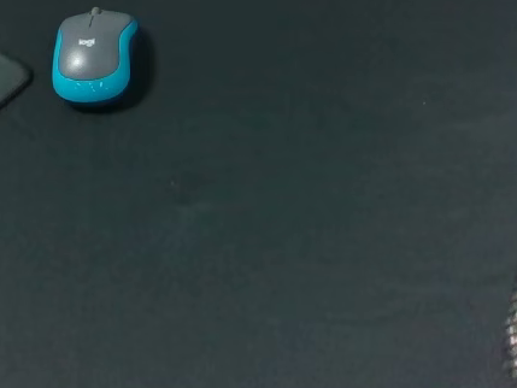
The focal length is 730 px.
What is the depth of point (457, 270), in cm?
40.0
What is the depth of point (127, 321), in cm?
39.4
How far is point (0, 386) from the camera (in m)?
0.376
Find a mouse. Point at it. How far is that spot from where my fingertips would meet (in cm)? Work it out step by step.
Where the fingertips would meet: at (217, 310), depth ≈ 12.0 cm
Mouse: at (92, 59), depth ≈ 49.5 cm
Ahead = object depth − fingertip depth = 49.5 − 12.0 = 37.5 cm
Right of the fingertips ≈ -7.7 cm
Down from the fingertips ≈ -7.6 cm
Distance = √(ahead² + right² + down²) = √(37.5² + (-7.7)² + (-7.6)²) = 39.0 cm
